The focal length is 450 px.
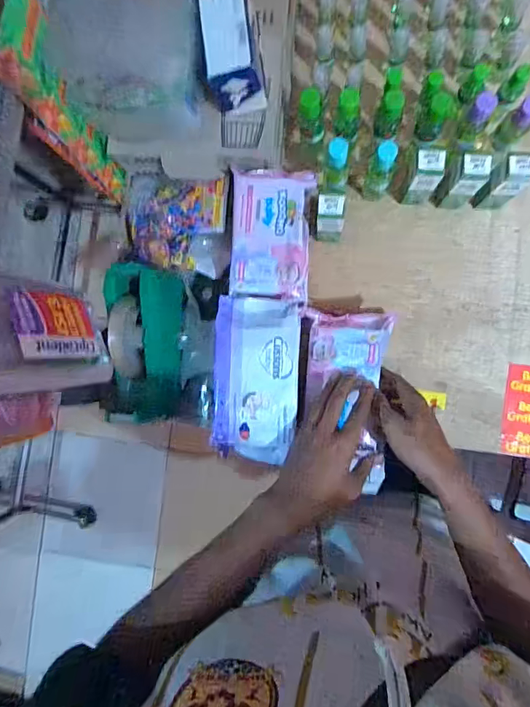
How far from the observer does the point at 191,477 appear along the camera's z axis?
1.438m

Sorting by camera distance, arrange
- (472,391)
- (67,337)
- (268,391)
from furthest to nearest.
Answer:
(472,391) > (268,391) > (67,337)

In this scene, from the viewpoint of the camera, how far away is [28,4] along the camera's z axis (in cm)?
40.2

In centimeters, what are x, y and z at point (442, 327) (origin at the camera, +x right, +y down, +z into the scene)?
(23.1, -3.4, 58.7)

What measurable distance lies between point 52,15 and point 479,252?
56.4 cm

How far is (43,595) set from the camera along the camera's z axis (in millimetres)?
1469

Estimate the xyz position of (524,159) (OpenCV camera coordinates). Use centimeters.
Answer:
(27.9, -20.8, 48.3)

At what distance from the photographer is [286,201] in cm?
54.3

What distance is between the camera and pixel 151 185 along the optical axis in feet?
1.935

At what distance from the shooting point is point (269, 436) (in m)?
0.508

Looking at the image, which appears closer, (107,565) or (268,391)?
(268,391)

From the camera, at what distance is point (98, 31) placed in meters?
0.489

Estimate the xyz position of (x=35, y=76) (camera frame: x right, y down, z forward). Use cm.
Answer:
(-21.4, -25.8, 41.9)

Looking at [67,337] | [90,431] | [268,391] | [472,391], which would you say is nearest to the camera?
[67,337]

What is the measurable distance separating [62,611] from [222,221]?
4.879 feet

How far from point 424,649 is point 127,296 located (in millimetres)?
457

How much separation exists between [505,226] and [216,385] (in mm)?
421

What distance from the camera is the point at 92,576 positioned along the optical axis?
4.859 ft

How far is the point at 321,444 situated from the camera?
475mm

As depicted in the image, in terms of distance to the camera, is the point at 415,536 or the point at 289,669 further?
the point at 415,536

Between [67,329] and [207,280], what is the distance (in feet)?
1.228

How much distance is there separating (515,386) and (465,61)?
0.411m

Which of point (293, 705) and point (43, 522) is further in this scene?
point (43, 522)
